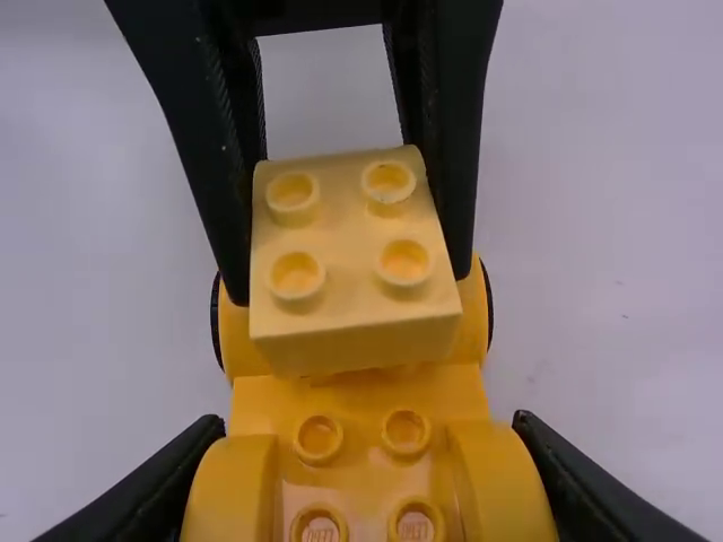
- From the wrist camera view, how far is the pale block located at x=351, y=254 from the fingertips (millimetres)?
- approx 44mm
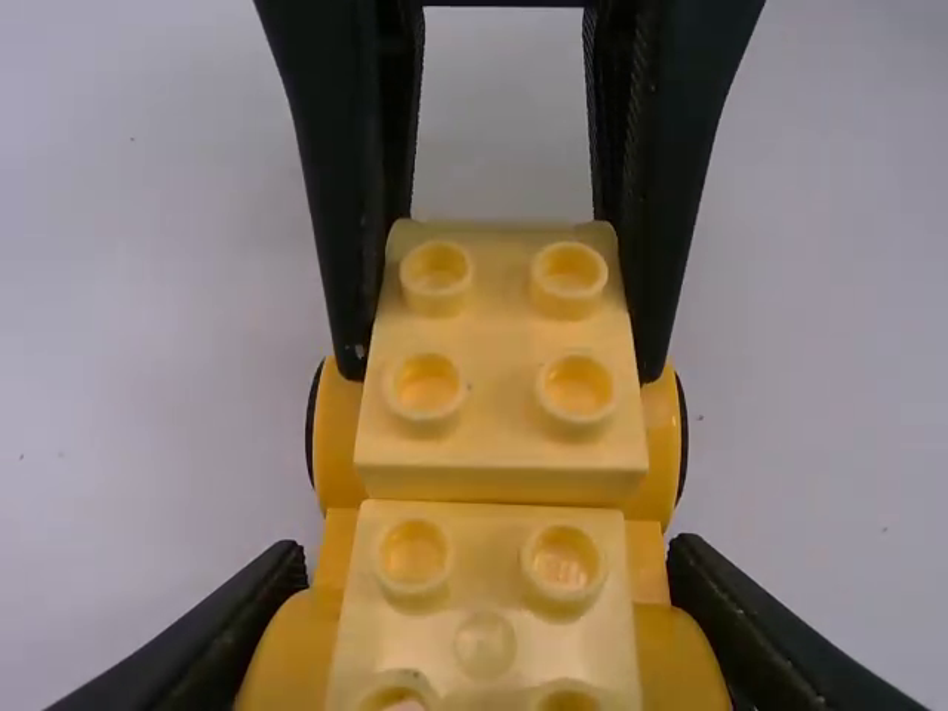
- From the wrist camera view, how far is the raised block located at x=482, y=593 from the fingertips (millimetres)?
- approx 34mm
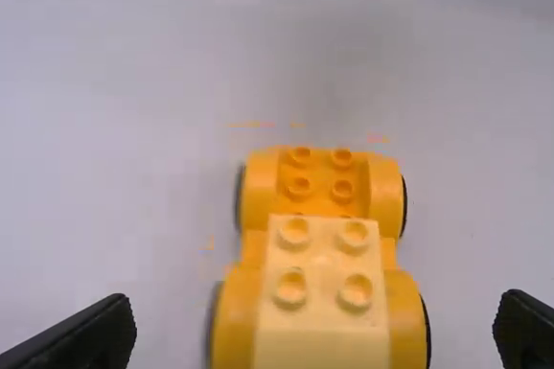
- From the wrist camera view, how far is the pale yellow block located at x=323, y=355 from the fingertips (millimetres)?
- approx 10mm
